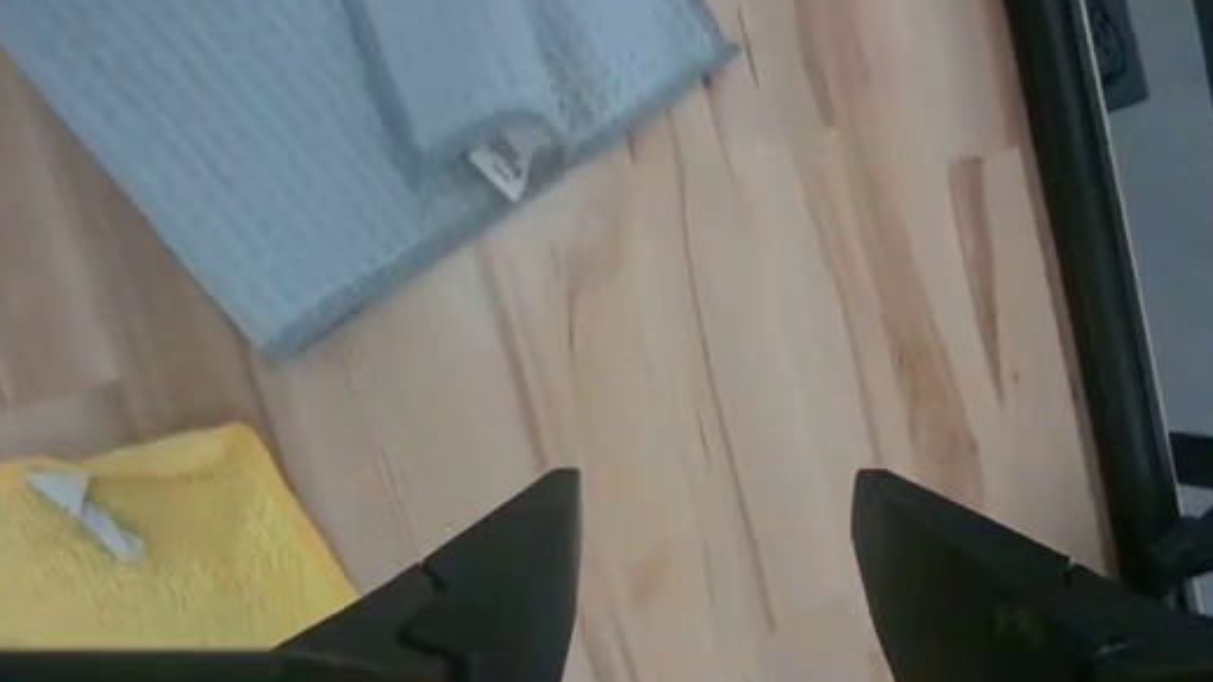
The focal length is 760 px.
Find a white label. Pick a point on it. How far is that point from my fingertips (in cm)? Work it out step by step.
Where the fingertips would meet: at (720, 495), depth ≈ 10.9 cm
White label: at (499, 158), depth ≈ 26.1 cm
Forward = object depth − fingertip depth = 26.1 − 10.9 = 15.2 cm
Right of the fingertips ≈ -6.1 cm
Down from the fingertips ≈ -9.0 cm
Straight-line distance = √(forward² + right² + down²) = √(15.2² + (-6.1)² + (-9.0)²) = 18.7 cm
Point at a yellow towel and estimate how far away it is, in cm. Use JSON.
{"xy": [12, 582], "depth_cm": 21.8}
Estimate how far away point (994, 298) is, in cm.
32.8
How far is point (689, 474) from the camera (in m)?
0.28
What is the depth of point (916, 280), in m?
0.32
